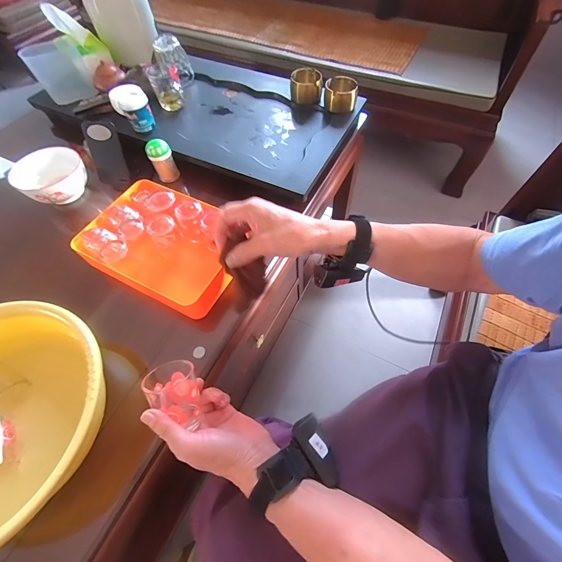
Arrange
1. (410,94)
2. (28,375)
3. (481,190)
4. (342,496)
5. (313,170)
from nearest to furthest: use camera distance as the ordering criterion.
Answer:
1. (342,496)
2. (28,375)
3. (313,170)
4. (410,94)
5. (481,190)

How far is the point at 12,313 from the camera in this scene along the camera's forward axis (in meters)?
0.455

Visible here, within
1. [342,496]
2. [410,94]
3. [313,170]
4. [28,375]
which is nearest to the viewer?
[342,496]

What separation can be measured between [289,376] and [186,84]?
0.993m

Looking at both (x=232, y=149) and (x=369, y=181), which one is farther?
(x=369, y=181)

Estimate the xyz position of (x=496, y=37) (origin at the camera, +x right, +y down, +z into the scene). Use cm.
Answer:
(85.9, -97.0, 112.0)

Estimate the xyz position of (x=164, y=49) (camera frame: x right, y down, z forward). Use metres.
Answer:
(-0.287, -0.575, 0.747)

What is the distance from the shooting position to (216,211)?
1.841 feet

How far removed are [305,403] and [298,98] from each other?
0.996 metres

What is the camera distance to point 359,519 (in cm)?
29.8

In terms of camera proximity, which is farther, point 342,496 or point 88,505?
point 88,505

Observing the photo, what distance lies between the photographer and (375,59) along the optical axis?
3.599 feet

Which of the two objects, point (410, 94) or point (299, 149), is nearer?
point (299, 149)

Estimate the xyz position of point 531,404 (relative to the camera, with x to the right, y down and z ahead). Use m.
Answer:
(0.235, 0.115, 0.273)

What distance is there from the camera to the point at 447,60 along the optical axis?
3.724ft

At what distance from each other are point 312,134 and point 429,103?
27.57 inches

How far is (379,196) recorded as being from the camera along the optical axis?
1355 mm

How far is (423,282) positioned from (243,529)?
369 mm

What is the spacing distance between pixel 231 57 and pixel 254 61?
113 mm

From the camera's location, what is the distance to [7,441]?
1.362ft

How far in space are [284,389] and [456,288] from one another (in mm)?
869

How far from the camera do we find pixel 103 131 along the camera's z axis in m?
0.596

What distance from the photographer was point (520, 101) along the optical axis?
159.1cm
